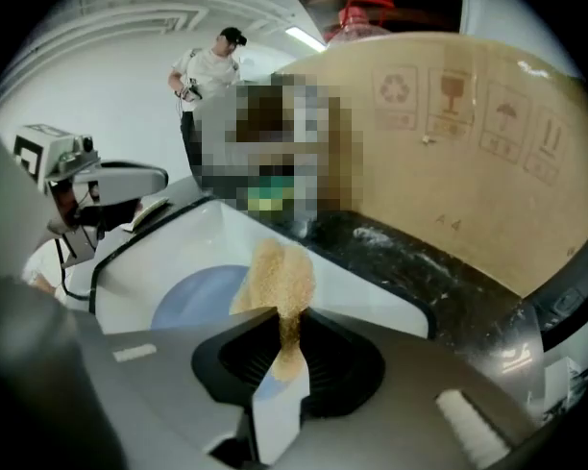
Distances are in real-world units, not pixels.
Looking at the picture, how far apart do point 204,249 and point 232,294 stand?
0.125 m

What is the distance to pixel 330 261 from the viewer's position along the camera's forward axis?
17.5 centimetres

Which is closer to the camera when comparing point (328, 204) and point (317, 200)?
point (317, 200)

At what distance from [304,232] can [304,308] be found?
117mm

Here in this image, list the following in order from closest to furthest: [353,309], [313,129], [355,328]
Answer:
[355,328] < [313,129] < [353,309]

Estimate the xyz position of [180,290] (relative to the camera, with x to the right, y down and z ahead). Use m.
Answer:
(-0.222, 0.109, 0.230)

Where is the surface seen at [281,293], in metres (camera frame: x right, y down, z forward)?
(-0.010, 0.044, 0.103)

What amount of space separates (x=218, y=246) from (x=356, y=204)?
0.310 meters

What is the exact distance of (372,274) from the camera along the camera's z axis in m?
0.148

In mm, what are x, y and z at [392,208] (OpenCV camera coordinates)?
(144, -39, 187)

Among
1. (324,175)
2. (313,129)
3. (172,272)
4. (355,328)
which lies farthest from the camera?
(172,272)

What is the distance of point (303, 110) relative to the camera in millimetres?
141

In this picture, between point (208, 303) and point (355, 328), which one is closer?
point (355, 328)

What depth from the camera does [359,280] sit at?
0.516ft

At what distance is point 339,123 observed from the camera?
6.38 inches

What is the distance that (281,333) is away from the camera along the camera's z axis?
98 millimetres

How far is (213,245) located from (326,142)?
1.023 feet

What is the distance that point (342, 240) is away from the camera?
18.7cm

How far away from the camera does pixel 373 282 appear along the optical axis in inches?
5.74

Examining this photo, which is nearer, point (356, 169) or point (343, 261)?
point (343, 261)

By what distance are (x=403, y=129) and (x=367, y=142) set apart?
0.156ft

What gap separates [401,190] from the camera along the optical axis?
0.540 ft

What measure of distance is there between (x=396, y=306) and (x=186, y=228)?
39.2cm
